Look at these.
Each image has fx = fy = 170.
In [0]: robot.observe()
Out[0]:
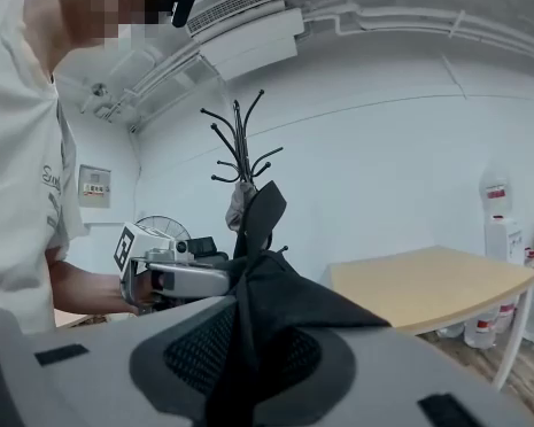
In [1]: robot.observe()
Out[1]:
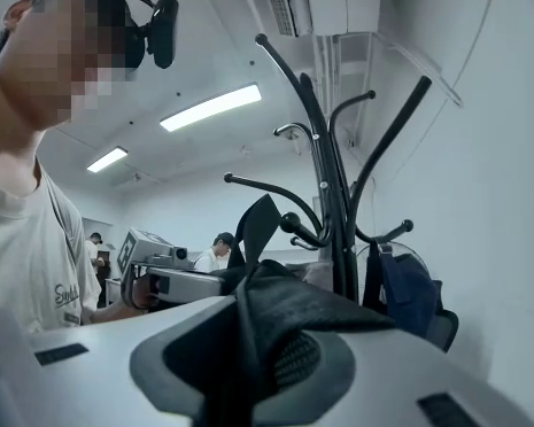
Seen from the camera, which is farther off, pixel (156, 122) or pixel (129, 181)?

pixel (129, 181)

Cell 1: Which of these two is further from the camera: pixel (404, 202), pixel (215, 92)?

pixel (215, 92)

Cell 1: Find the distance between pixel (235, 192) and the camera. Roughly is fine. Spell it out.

two hundred eighty-six centimetres

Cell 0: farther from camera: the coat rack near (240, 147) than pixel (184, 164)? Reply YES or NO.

NO

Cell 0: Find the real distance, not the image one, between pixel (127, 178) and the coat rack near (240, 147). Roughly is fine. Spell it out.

two hundred forty centimetres

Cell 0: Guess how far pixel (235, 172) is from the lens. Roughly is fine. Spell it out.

one hundred seventy-six centimetres

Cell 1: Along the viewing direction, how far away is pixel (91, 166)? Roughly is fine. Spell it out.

two hundred ten centimetres

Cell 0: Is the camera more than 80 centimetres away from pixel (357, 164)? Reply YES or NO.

YES

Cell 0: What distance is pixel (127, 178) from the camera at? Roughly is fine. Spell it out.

two hundred eight centimetres

